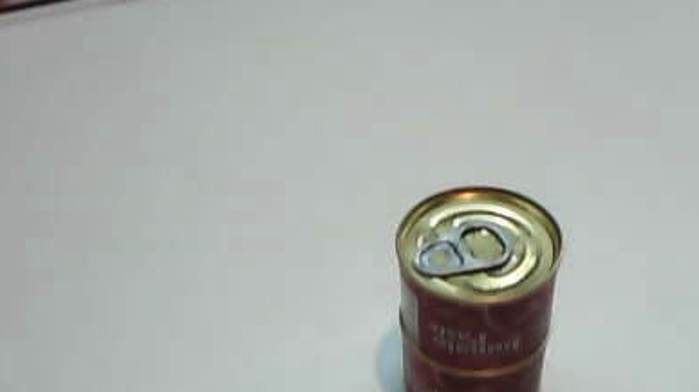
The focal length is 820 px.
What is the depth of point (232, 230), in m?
0.384
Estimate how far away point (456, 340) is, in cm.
26.0
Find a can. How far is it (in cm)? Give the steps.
Location: (477, 246)
Opposite edges: (401, 308), (551, 308)
Span in pixels = 551 - 401 = 150 px
True span ≈ 4.8 cm
Distance = focal length × true span / span in pixels = 820 × 4.8 / 150 = 26.2 cm
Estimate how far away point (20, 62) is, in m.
0.497
